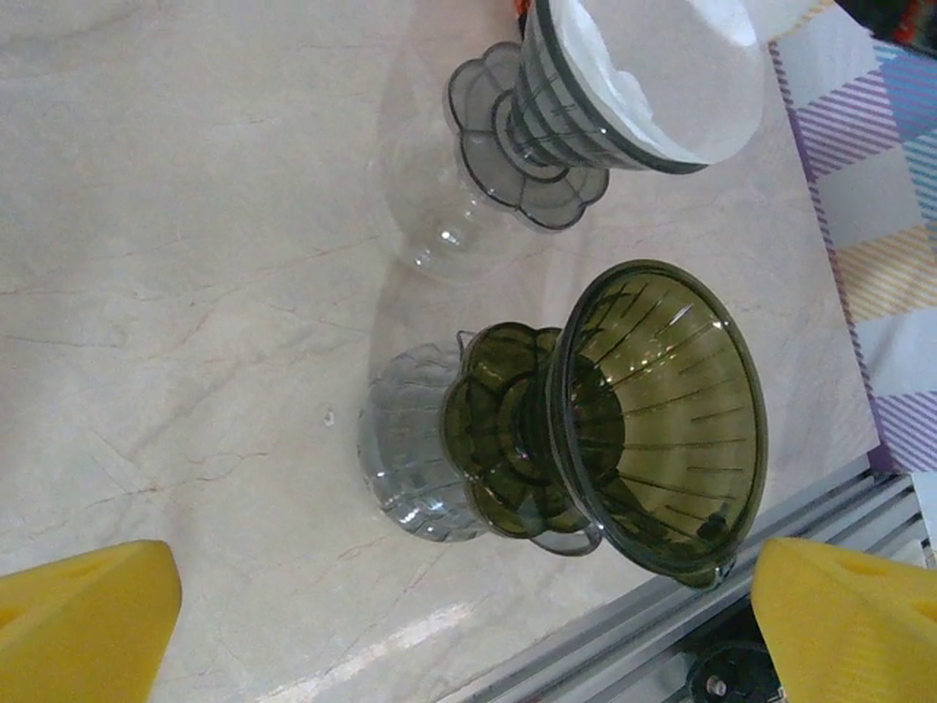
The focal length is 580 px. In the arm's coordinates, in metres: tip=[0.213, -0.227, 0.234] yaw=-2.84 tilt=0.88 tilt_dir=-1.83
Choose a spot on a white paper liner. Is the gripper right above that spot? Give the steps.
White paper liner: at (659, 73)
Spot straight below the gripper: (213, 529)
Error right in the picture ≈ 0.096 m
Error up in the picture ≈ 0.154 m
Picture right, in the arm's axes = (cos(yaw), sin(yaw)) = (cos(-2.84), sin(-2.84)) = (-0.955, -0.297)
Picture up, in the arm's axes = (-sin(yaw), cos(yaw)) = (0.297, -0.955)
Move = error right * picture right + error up * picture up = 0.096 * (-0.955, -0.297) + 0.154 * (0.297, -0.955) = (-0.046, -0.176) m
Goal = tip + move = (0.213, -0.227) + (-0.046, -0.176) = (0.167, -0.403) m
Distance to move = sqrt((-0.046)^2 + (-0.176)^2) = 0.182 m
Lined up (within 0.02 m)? 0.182 >= 0.02, so no
